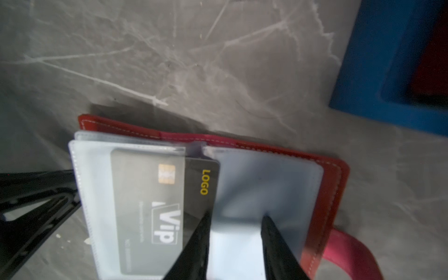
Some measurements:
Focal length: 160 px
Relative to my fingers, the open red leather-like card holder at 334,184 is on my right.
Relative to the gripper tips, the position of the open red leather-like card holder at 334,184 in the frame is higher.
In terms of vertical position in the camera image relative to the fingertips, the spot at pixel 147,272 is further down.
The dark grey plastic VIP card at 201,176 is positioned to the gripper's left.
